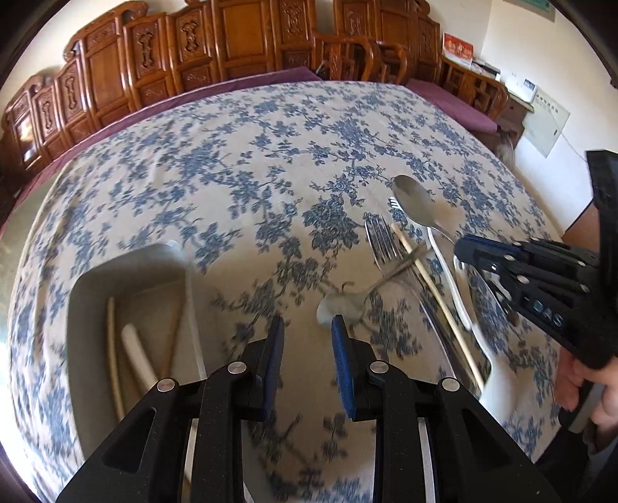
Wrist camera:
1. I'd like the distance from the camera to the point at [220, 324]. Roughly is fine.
Its depth is about 7 in.
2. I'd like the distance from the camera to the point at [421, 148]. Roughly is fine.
Its depth is about 12 in.
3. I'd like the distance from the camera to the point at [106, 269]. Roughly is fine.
Its depth is about 5 in.
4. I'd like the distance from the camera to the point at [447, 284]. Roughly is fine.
Its depth is about 8 in.
